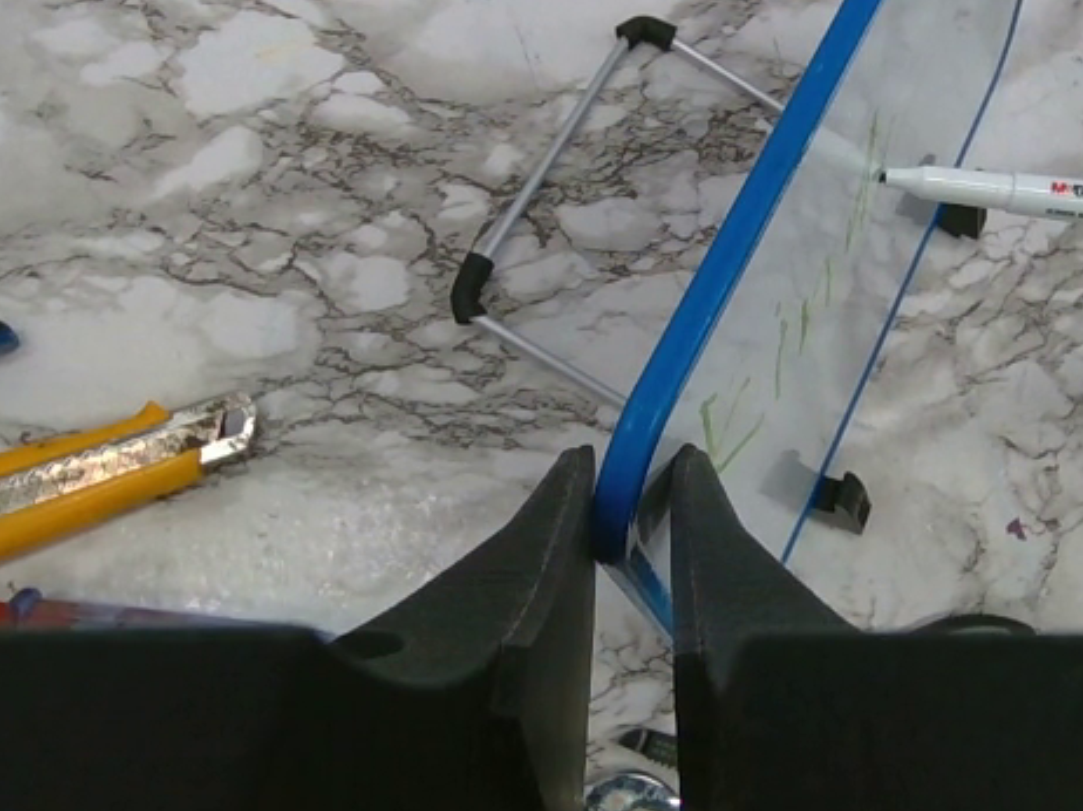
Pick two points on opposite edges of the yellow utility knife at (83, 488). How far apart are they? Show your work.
Physical size ≈ 2.9 cm
Opposite edges: (63, 437), (97, 522)
Apparent size = √((97 − 63)² + (522 − 437)²) = 92 px
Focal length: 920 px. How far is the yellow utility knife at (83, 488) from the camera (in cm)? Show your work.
Distance = focal length × physical size / apparent size = 920 × 2.9 / 92 = 29.0 cm
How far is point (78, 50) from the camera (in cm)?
32.7
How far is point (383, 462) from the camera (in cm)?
31.5
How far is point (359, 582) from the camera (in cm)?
30.3
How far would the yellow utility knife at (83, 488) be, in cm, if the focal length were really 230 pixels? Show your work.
Distance = focal length × physical size / apparent size = 230 × 2.9 / 92 = 7.2 cm
